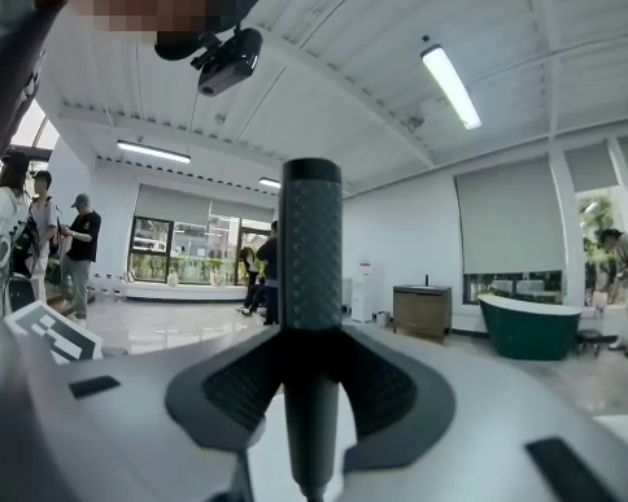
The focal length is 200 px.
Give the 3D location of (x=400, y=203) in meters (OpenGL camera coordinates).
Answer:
(1.602, 0.868, -3.371)

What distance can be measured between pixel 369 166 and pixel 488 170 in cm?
198.1

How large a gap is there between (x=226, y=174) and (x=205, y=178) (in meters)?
0.61

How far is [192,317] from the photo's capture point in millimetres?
3005

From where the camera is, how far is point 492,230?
2.24m

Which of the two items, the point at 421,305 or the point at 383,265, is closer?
the point at 421,305

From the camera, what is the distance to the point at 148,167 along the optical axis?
3207 millimetres

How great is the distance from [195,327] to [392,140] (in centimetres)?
396.3

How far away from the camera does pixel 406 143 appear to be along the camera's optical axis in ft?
7.11

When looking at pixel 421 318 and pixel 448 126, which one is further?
pixel 421 318

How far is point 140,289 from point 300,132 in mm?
4219

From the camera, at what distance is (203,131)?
225.3cm

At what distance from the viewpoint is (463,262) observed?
2.56 metres

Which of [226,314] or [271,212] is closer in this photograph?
[226,314]

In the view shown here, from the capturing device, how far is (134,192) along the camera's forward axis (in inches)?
128.44

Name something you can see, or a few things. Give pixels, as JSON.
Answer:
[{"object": "handle", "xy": [310, 271]}]

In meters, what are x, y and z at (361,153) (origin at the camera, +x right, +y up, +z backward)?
(0.761, 1.543, -2.837)

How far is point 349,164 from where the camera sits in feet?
10.44
